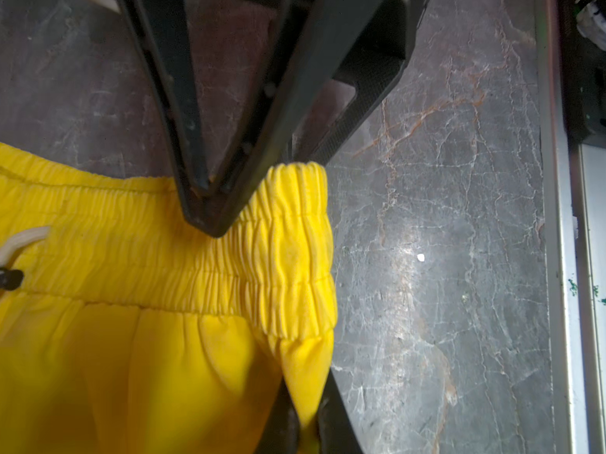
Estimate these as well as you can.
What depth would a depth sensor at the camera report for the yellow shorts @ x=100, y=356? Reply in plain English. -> 11.3 centimeters from the camera.
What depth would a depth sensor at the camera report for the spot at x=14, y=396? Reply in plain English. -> 10.9 centimeters from the camera.
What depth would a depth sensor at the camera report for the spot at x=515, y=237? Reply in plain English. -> 15.7 centimeters from the camera.
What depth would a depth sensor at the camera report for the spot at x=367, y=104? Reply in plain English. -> 11.9 centimeters from the camera.
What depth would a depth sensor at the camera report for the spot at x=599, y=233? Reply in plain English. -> 16.0 centimeters from the camera.
